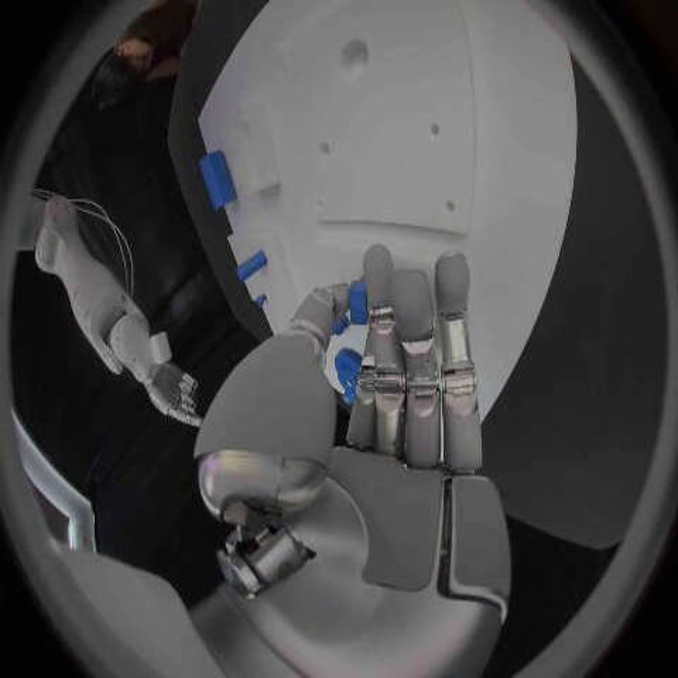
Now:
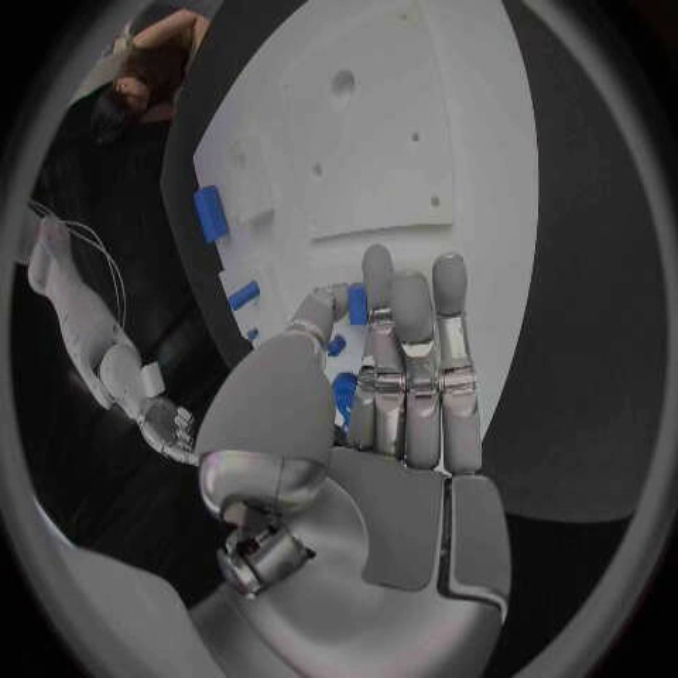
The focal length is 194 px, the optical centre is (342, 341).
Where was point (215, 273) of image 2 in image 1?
[224, 235]
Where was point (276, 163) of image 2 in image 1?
[283, 135]
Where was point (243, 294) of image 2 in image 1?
[251, 264]
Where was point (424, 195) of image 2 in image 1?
[439, 197]
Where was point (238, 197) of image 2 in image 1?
[243, 168]
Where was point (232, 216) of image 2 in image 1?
[239, 184]
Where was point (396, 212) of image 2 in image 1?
[407, 208]
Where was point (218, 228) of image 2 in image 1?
[225, 194]
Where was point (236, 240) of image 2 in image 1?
[244, 207]
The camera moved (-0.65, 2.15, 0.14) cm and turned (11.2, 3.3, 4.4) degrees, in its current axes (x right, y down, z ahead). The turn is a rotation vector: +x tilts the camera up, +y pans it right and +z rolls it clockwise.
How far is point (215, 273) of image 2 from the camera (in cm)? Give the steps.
In image 1: (224, 235)
Lens distortion: too large to triangulate
Depth by eye ~ 28.7 cm
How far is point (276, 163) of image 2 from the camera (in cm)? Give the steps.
In image 1: (283, 135)
Lens distortion: too large to triangulate
Depth by eye ~ 13.9 cm
